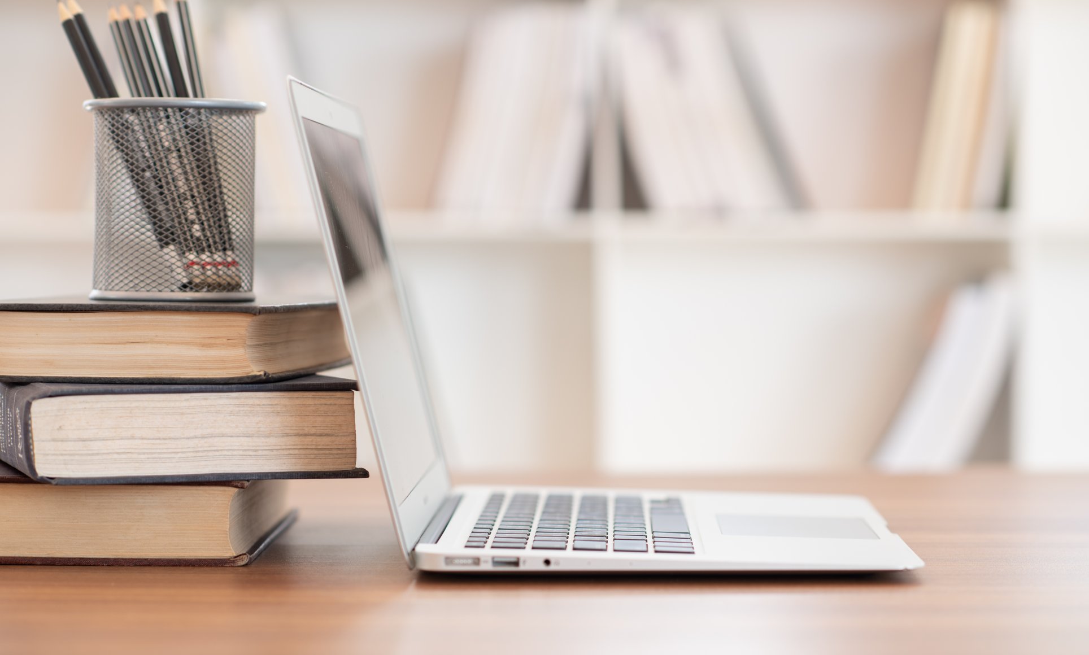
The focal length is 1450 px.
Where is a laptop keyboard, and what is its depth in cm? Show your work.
Location: (585, 527)
Edges: (476, 522), (687, 527)
Span in pixels = sqrt((687 - 476)**2 + (527 - 522)**2) = 211 px
Actual span ~ 10.3 cm
Depth = focal length * actual span / span in pixels = 1450 * 10.3 / 211 = 70.8 cm
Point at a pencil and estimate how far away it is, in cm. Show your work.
Location: (134, 51)
Edges: (121, 5), (148, 97)
Span in pixels = sqrt((148 - 121)**2 + (97 - 5)**2) = 96 px
Actual span ~ 4.6 cm
Depth = focal length * actual span / span in pixels = 1450 * 4.6 / 96 = 69.5 cm
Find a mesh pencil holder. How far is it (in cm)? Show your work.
Location: (174, 198)
Edges: (174, 100), (174, 298)
Span in pixels = 298 - 100 = 198 px
Actual span ~ 9.4 cm
Depth = focal length * actual span / span in pixels = 1450 * 9.4 / 198 = 68.8 cm
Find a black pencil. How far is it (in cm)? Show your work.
Location: (123, 53)
Edges: (110, 8), (135, 96)
Span in pixels = sqrt((135 - 110)**2 + (96 - 8)**2) = 91 px
Actual span ~ 4.4 cm
Depth = focal length * actual span / span in pixels = 1450 * 4.4 / 91 = 70.1 cm
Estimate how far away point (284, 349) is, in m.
0.708
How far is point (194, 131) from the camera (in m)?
0.684
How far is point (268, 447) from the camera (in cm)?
67.5
